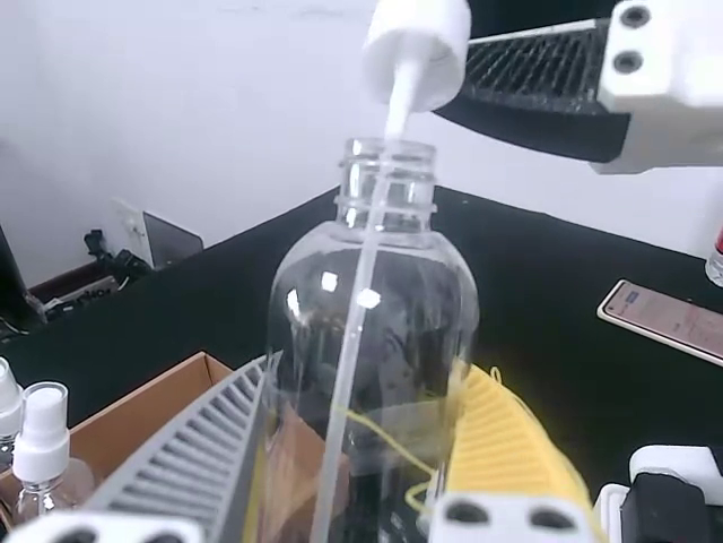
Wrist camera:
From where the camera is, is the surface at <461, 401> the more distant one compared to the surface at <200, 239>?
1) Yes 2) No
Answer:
2
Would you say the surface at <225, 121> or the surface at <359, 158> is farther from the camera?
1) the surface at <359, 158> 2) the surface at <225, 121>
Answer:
2
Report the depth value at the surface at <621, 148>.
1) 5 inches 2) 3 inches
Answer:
1
